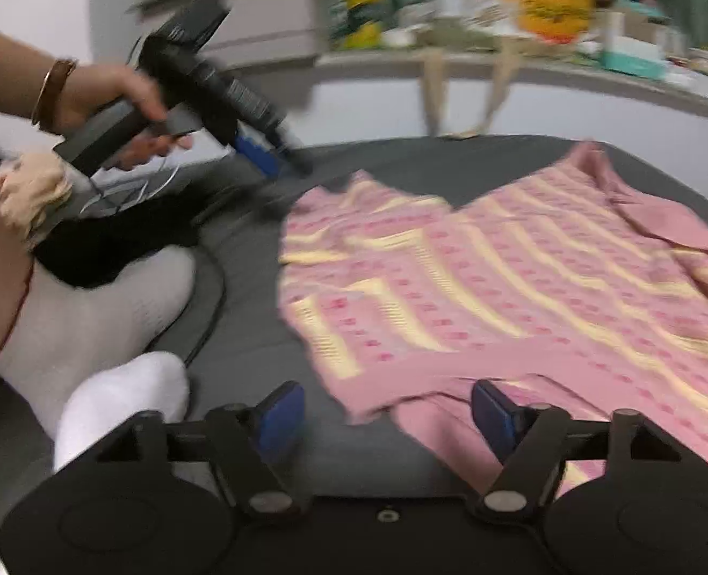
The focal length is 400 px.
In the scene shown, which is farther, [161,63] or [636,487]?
[161,63]

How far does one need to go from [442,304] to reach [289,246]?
142 mm

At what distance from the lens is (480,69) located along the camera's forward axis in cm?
58.0

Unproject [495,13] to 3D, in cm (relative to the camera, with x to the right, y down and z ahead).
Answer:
(26.9, -55.8, 63.2)

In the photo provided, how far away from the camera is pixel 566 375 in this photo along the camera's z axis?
0.211 m

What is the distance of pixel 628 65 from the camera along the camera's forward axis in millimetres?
641

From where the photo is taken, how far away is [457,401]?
0.205m

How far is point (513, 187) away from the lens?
429mm

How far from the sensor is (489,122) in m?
0.628

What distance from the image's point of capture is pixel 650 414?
175 millimetres

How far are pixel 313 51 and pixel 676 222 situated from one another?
0.502m

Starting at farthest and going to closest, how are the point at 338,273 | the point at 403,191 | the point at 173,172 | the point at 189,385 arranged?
the point at 173,172
the point at 403,191
the point at 338,273
the point at 189,385

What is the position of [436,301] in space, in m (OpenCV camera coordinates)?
(0.057, 0.010, 0.273)

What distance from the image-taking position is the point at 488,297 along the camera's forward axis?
27.4 cm

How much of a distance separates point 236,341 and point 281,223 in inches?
6.50

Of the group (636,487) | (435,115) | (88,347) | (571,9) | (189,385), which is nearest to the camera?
(636,487)

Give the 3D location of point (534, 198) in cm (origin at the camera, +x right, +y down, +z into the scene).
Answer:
(19.7, -10.0, 40.3)

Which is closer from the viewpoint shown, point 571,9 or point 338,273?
point 338,273

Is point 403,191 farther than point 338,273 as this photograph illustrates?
Yes

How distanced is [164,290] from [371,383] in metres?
0.166

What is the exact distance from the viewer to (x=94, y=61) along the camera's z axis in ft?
1.659

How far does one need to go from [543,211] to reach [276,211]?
27.9 cm

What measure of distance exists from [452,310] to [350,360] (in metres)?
0.081
